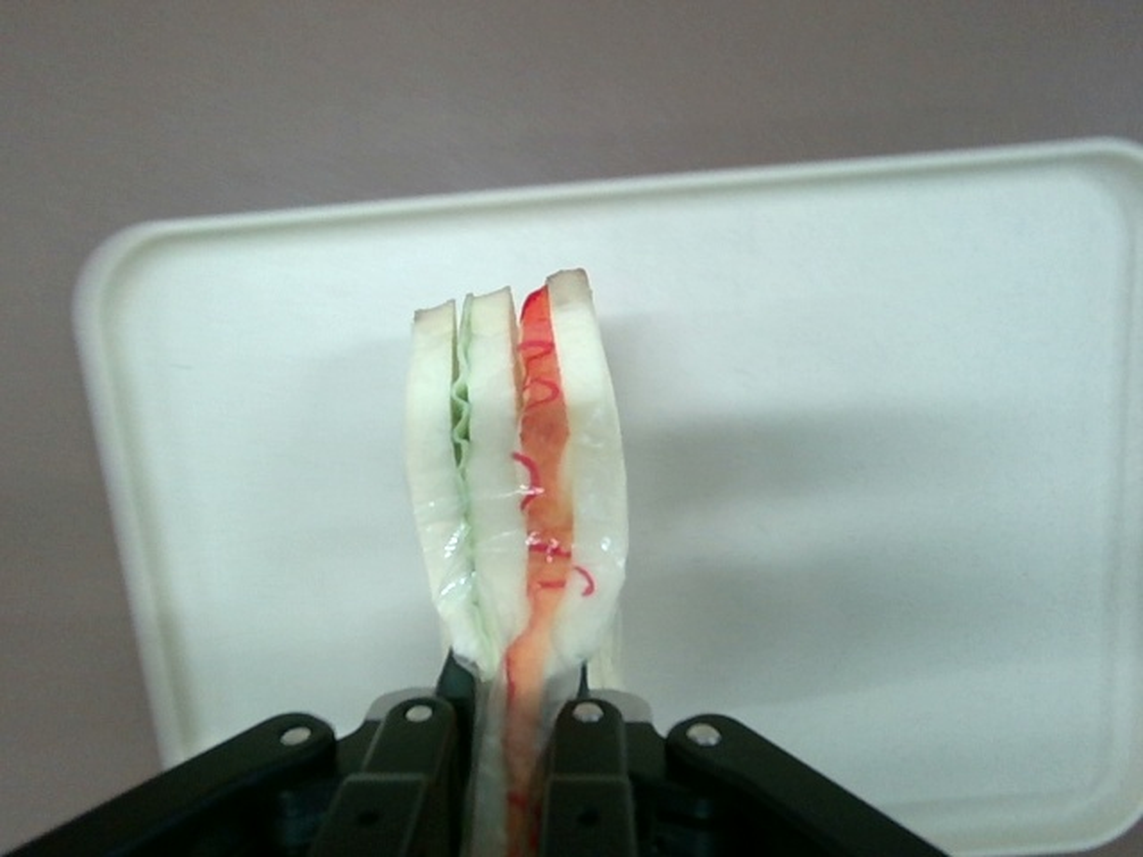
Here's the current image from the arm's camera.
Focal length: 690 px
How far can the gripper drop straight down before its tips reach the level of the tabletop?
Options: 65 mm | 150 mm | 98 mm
98 mm

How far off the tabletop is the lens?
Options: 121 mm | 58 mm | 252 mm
252 mm

